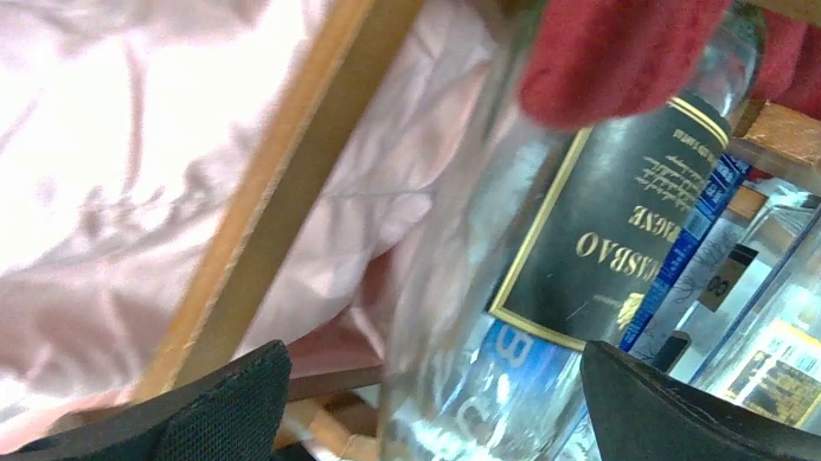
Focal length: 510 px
(1) Which side of the fingers is the blue label at pixel x=725, y=189 on, and how far over? Reply in plain English.
Solution: 5.7 in to the right to line up with the blue label at pixel x=725, y=189.
(2) How far is the blue label at pixel x=725, y=189 from where the picture was taken? Answer in a sentence.
Solution: That's 10.1 in.
